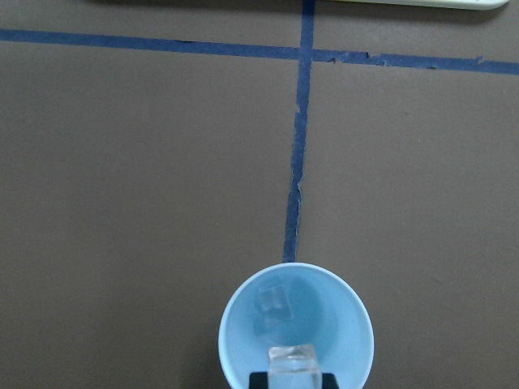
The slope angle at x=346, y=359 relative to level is 82°.
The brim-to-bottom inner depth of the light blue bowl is 7.4 cm.
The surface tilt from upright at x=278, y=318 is 89°.
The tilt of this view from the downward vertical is 7°.
